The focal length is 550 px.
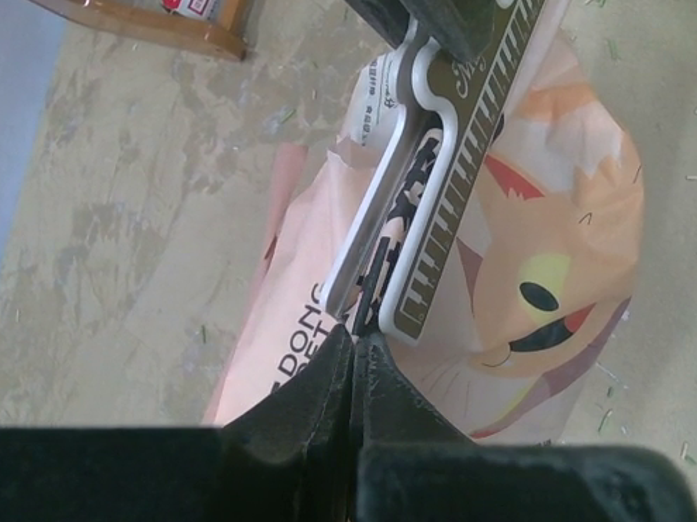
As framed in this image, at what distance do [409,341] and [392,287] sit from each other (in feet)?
0.052

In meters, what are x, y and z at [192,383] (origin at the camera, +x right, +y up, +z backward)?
(-0.103, -0.081, -0.372)

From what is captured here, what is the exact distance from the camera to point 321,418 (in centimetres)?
8.8

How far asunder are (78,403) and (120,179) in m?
0.170

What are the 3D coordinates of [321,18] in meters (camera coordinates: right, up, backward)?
(-0.017, 0.153, -0.343)

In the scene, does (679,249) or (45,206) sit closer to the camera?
(679,249)

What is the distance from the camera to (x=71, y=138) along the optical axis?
44.9cm

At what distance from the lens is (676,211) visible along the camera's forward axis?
0.242 meters

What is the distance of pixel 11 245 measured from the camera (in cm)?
47.6

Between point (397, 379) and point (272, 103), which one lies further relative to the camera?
point (272, 103)

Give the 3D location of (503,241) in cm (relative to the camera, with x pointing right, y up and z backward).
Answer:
(4.7, 0.6, -16.2)

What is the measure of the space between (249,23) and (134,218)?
162 millimetres

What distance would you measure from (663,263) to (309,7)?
0.851 ft

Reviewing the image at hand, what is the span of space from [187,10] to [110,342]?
0.237 meters

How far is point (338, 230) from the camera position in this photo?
0.169 metres

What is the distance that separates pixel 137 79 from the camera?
0.418 meters

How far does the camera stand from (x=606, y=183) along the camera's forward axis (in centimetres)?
16.7

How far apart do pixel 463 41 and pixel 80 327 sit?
39.5 cm

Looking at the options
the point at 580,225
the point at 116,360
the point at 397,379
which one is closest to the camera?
the point at 397,379

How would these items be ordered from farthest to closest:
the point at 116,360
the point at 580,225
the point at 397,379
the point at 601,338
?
1. the point at 116,360
2. the point at 601,338
3. the point at 580,225
4. the point at 397,379

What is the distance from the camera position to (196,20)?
1.115ft

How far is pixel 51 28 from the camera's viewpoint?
1.533 ft

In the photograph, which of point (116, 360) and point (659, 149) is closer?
point (659, 149)
